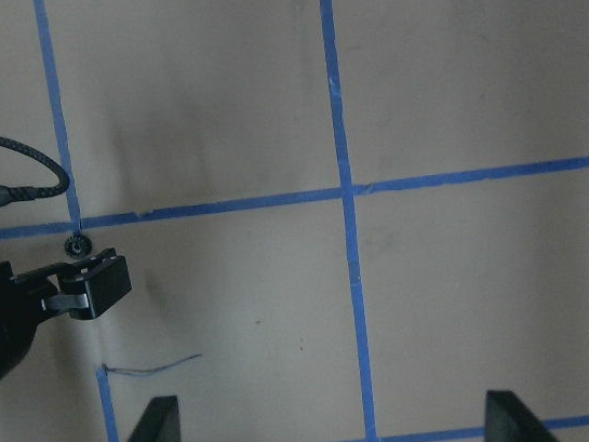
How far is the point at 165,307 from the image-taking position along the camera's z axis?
46.6 centimetres

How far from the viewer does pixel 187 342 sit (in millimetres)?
470

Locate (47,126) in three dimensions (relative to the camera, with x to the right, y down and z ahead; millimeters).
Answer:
(-220, -84, 445)

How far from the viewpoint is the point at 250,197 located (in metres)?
0.45

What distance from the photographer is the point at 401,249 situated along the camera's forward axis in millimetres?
455

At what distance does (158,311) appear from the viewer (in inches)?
18.37

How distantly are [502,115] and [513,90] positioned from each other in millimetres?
23

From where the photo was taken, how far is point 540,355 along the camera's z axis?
46.6 cm

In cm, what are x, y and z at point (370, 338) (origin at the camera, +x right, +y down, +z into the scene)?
(7.0, 10.9, 46.7)

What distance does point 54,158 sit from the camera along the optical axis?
0.45 m

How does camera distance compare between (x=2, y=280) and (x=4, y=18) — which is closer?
(x=2, y=280)

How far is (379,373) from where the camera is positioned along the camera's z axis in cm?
47.1

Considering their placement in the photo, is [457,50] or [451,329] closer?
[457,50]

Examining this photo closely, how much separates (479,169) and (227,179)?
0.732 ft

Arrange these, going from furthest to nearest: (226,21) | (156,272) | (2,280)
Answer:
1. (156,272)
2. (226,21)
3. (2,280)

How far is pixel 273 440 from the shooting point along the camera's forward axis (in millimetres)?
481

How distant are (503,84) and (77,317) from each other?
38.5 cm

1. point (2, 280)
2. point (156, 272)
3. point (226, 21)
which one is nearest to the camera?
point (2, 280)

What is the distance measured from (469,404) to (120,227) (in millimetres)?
365

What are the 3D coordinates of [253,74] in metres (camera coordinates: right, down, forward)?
(-0.036, -0.128, 0.437)

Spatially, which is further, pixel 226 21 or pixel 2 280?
pixel 226 21

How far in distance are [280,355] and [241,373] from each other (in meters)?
0.04

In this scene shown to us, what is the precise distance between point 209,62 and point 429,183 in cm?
22.0
